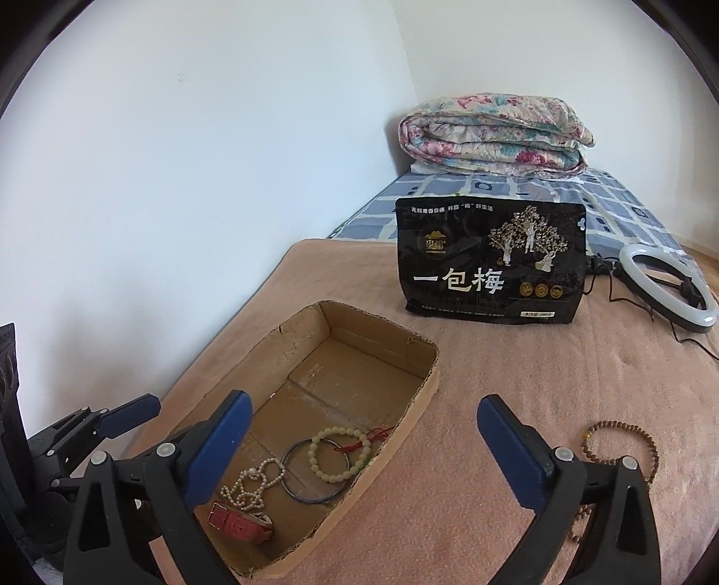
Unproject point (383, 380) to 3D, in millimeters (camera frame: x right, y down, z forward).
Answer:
(23, 73, 292)

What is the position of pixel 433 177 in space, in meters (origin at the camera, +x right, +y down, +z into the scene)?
(0.265, -0.498, 0.913)

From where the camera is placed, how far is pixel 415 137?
860 millimetres

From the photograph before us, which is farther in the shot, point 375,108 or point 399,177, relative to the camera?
point 399,177

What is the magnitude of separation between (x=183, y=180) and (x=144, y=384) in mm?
322

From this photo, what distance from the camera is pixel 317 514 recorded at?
0.193 meters

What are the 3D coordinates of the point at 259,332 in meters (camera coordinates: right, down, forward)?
(-0.158, 0.031, 0.406)

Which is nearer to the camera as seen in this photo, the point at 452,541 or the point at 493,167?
the point at 452,541

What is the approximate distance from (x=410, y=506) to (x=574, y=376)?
22.1 cm

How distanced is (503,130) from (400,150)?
447 millimetres

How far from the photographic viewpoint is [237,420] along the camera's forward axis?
0.305 ft

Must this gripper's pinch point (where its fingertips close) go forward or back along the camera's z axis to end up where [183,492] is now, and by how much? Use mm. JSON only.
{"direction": "back", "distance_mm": 77}

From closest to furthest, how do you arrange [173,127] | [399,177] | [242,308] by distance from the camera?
[173,127]
[242,308]
[399,177]

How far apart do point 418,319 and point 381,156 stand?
2.510 ft

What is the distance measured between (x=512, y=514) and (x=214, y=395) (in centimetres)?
30.5

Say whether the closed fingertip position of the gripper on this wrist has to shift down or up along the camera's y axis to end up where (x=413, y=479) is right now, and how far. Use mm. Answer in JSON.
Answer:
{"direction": "down", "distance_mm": 109}

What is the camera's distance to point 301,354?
0.332 m

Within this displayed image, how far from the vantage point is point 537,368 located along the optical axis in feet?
0.847

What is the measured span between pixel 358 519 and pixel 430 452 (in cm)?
8.9

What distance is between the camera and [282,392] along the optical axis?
12.02 inches

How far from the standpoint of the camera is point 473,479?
193mm

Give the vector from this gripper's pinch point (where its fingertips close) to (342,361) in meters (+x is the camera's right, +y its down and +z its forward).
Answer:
(-0.024, 0.021, 0.194)

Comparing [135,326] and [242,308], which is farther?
[242,308]

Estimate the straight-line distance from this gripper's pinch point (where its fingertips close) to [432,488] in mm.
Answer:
145

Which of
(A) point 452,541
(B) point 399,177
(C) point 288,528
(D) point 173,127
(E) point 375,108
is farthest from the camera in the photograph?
(B) point 399,177

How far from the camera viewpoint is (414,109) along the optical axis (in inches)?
31.16

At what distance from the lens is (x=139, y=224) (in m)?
0.282
